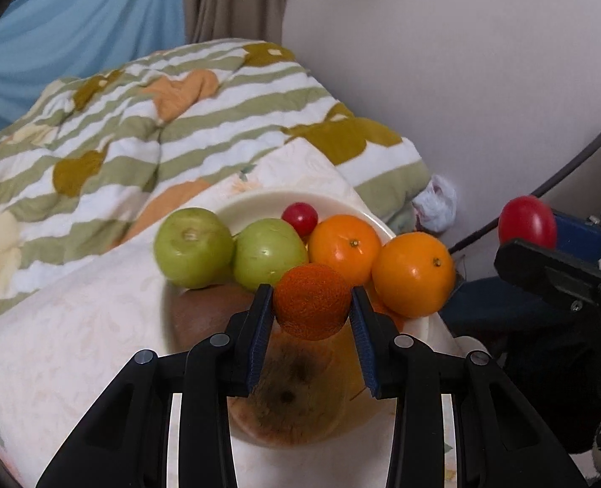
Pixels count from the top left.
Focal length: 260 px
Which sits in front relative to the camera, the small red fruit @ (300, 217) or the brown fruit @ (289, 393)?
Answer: The brown fruit is closer to the camera.
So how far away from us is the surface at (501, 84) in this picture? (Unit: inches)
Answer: Looks like 13.9 inches.
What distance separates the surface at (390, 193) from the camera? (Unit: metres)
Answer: Roughly 0.433 metres.
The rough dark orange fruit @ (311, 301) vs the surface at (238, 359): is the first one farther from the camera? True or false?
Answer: true
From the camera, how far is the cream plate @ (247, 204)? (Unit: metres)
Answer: Somewhere near 0.208 metres.
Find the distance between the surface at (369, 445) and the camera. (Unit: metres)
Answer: Depth: 0.157 metres.
